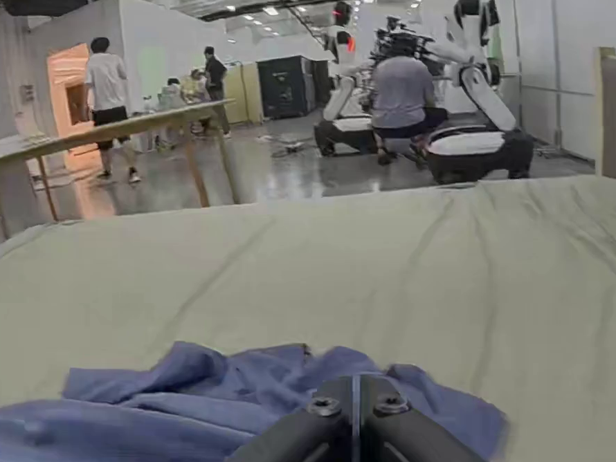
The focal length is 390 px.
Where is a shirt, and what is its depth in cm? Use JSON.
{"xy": [404, 83], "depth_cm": 294.1}
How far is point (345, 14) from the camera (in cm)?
355.5
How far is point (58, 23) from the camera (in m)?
5.46
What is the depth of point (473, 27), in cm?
213.6
